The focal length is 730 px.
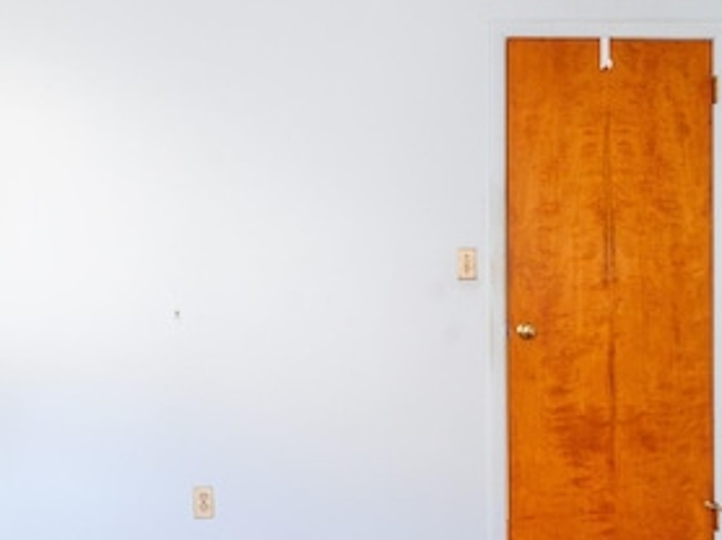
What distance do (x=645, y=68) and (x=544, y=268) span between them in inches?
33.0

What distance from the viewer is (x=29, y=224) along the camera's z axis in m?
2.72

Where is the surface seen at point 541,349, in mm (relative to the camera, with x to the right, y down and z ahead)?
(674, 310, 2718)

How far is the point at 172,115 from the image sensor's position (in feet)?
9.08

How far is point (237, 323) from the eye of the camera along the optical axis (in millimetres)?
2716

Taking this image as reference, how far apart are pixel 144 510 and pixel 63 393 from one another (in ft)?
1.74

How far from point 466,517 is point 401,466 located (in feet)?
1.02

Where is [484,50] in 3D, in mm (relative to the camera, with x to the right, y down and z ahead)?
(459, -803, 2810)

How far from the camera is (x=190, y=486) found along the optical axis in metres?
2.65

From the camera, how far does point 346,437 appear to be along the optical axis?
8.81 feet

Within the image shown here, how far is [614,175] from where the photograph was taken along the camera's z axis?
2.78m

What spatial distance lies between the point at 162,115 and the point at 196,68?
216mm

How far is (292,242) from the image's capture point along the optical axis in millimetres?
2742

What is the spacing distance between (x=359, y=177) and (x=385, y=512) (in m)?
1.26

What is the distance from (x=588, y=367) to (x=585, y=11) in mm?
1328

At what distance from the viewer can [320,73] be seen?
2.79 metres

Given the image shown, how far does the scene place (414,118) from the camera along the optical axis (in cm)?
279

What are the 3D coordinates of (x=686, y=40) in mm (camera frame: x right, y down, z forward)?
(1220, -844, 2835)
